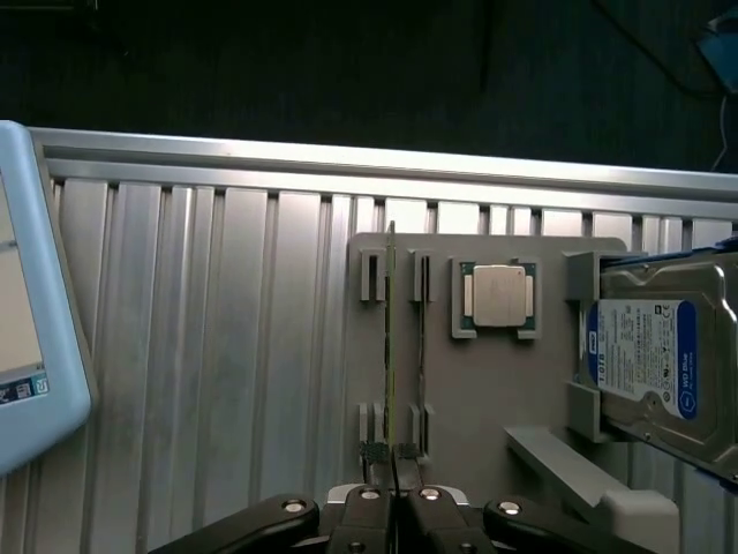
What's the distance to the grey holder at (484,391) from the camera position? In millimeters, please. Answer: Maybe 326 mm.
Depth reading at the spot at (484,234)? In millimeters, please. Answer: I'd say 334 mm.
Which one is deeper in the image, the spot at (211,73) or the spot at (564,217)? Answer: The spot at (211,73) is more distant.
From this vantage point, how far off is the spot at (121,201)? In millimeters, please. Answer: Roughly 333 mm.
